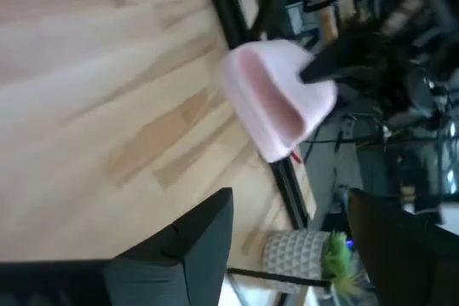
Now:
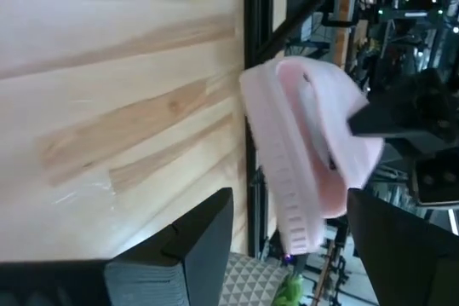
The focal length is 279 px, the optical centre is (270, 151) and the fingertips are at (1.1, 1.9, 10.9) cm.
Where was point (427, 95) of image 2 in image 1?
[356, 39]
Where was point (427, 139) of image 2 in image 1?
[361, 70]
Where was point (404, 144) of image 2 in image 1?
[355, 81]
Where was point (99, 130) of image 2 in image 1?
[137, 143]
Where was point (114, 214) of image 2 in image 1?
[166, 202]
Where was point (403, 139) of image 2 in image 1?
[350, 77]
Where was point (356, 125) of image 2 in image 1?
[306, 76]
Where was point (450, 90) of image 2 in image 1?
[372, 30]
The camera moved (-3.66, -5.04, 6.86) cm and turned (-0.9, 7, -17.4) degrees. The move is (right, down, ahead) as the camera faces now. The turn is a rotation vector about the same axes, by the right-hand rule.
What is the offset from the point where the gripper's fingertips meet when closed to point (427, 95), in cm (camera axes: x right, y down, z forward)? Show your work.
In image 1: (356, 39)
Lens distortion: small
With the camera's turn undone = (356, 39) rotated by (0.9, -7, 17.4) degrees = (350, 63)
Disparity in x = 350 - 427 = -77 px
Pixels from centre = 350 - 270 = 80 px
Depth = (focal length * move right - pixels from centre * move ahead) / disparity = (279 * (-3.66) - 80 * 6.86) / (-77) = (-1021.14 - 548.8) / (-77) = -1569.94 / (-77) = 20.4 cm
Right of the camera = (x - centre x) * depth / focal length = (427 - 270) * 20.4 / 279 = 11.5 cm
Down from the camera = (y - centre y) * depth / focal length = (95 - 151) * 20.4 / 279 = -4.1 cm
Offset = (right, down, depth) - fingertips = (11.5, -4.1, 20.4) - (1.1, 1.9, 10.9) = (10.4, -6.0, 9.5) cm
Between the fingers? no
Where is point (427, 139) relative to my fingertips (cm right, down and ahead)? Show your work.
In image 1: (361, 70)
Lens distortion: small
With the camera's turn undone = (361, 70) rotated by (0.9, -7, 17.4) degrees = (345, 93)
Disparity in x = 345 - 427 = -82 px
Pixels from centre = 345 - 270 = 75 px
Depth = (focal length * move right - pixels from centre * move ahead) / disparity = (279 * (-3.66) - 75 * 6.86) / (-82) = (-1021.14 - 514.5) / (-82) = -1535.64 / (-82) = 18.7 cm
Right of the camera = (x - centre x) * depth / focal length = (427 - 270) * 18.7 / 279 = 10.5 cm
Down from the camera = (y - centre y) * depth / focal length = (139 - 151) * 18.7 / 279 = -0.8 cm
Offset = (right, down, depth) - fingertips = (10.5, -0.8, 18.7) - (1.1, 1.9, 10.9) = (9.4, -2.7, 7.8) cm
Between the fingers? no
